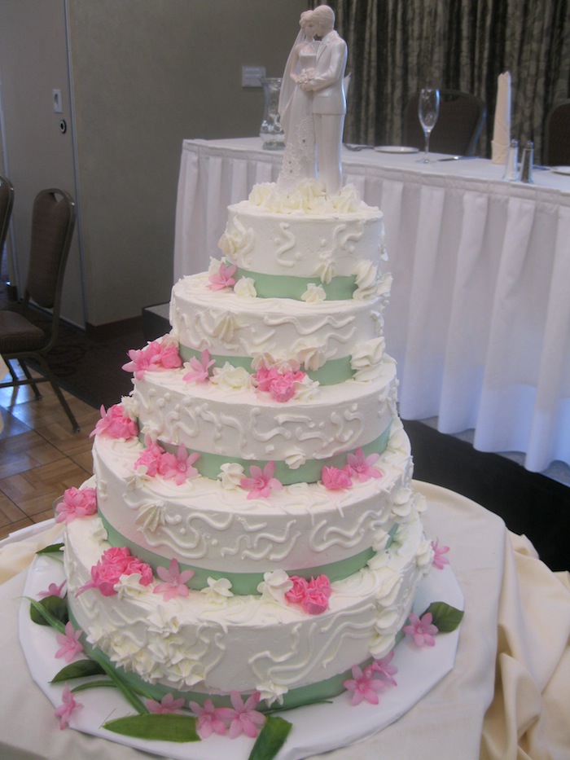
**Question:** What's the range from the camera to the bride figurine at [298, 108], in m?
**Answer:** Roughly 1.172 meters.

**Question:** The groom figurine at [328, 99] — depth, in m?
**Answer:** Roughly 1.153 meters.

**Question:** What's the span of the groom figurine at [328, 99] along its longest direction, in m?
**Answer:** Roughly 0.204 meters.

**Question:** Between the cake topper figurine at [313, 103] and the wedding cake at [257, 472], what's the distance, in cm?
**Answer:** Roughly 40.4 centimeters.

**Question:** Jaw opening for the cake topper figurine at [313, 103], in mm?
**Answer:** Roughly 71 millimeters.

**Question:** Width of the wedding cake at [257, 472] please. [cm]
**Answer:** Roughly 34.8 centimeters.

